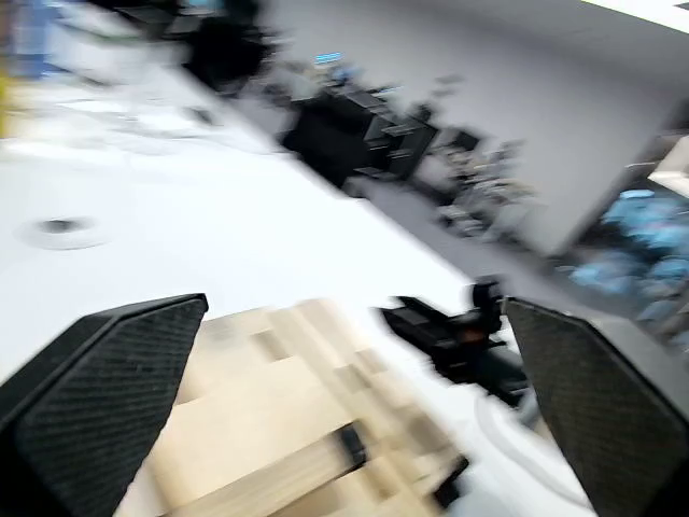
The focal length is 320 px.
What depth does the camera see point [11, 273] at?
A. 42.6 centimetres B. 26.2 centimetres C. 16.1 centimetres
B
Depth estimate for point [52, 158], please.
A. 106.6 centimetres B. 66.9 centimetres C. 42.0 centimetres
C
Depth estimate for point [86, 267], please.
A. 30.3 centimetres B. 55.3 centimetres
A
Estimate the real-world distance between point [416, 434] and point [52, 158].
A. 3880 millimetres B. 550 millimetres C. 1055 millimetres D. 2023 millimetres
B
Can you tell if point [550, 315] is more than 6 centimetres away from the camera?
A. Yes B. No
A
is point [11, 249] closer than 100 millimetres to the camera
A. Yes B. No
B
